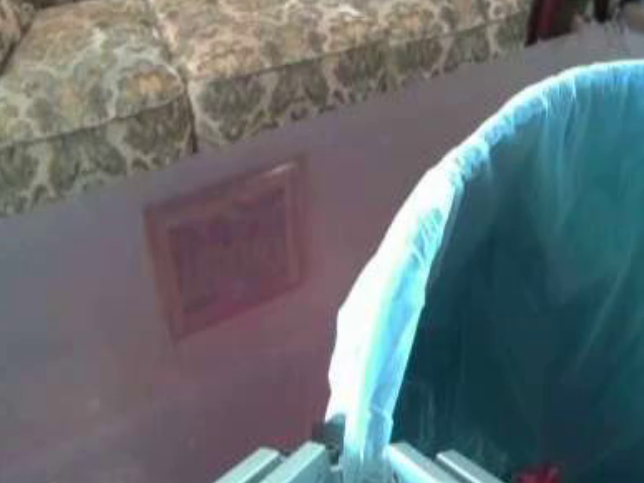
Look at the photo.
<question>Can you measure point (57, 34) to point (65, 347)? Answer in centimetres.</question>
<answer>As the crow flies, point (57, 34) to point (65, 347) is 96.9 centimetres.</answer>
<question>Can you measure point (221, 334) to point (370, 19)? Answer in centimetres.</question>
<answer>As the crow flies, point (221, 334) to point (370, 19) is 102.8 centimetres.</answer>
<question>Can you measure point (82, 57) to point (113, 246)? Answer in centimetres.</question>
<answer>As the crow flies, point (82, 57) to point (113, 246) is 66.8 centimetres.</answer>
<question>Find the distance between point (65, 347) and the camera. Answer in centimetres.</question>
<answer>From the viewpoint of this photo, point (65, 347) is 69.3 centimetres away.</answer>
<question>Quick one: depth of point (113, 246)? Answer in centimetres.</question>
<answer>The depth of point (113, 246) is 83.0 centimetres.</answer>
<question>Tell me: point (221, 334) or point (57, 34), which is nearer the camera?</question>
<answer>Checking point (221, 334) against point (57, 34), the one with less depth is point (221, 334).</answer>
